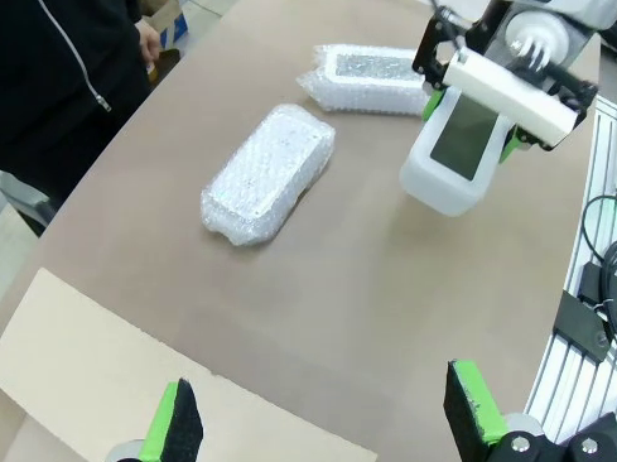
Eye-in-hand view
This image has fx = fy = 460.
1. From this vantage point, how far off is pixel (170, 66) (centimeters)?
185.6 cm.
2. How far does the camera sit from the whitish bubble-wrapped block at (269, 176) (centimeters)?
48.2 cm.
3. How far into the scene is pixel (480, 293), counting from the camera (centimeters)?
47.3 cm.
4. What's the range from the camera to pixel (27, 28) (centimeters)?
47.4 cm.
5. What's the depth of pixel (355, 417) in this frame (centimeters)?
42.1 cm.
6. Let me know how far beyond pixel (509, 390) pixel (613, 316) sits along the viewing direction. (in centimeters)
13.9 cm.
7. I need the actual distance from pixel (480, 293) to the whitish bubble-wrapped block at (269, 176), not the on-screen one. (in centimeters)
26.2 cm.
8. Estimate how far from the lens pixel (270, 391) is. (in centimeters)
43.4 cm.
